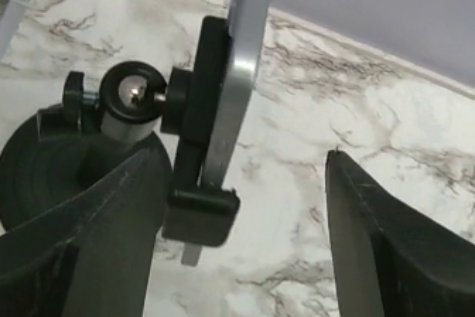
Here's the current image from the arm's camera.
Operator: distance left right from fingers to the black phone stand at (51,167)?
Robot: About 129 millimeters left.
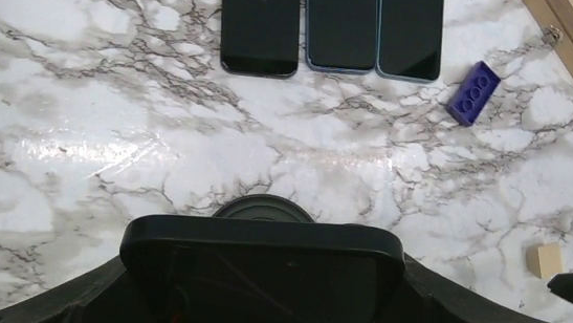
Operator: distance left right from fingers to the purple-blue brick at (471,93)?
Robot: About 199 millimeters right.
